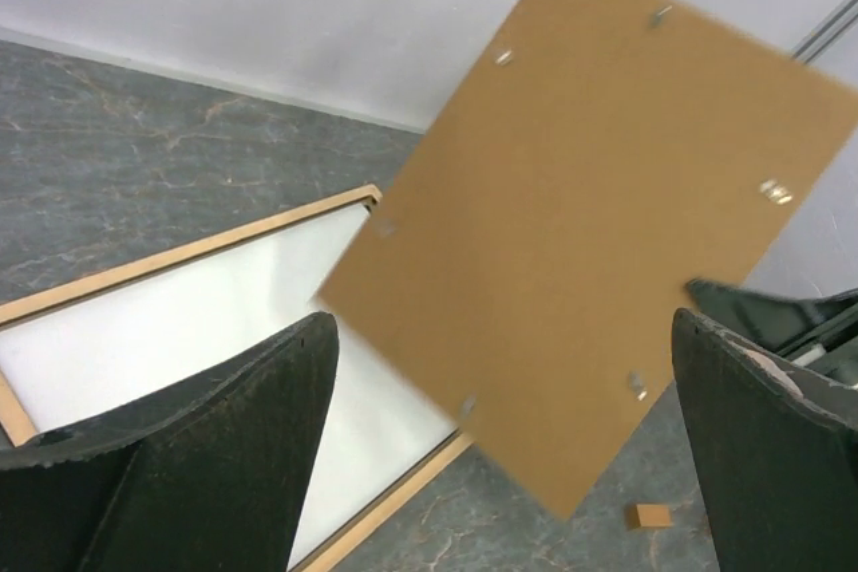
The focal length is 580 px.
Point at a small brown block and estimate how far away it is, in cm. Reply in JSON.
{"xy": [651, 516], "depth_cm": 68.5}
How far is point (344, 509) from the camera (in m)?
0.533
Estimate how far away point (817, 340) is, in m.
0.397
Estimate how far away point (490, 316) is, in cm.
49.1
